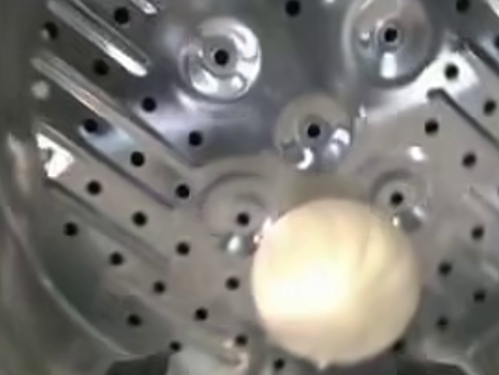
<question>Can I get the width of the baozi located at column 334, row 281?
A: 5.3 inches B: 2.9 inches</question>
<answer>B</answer>
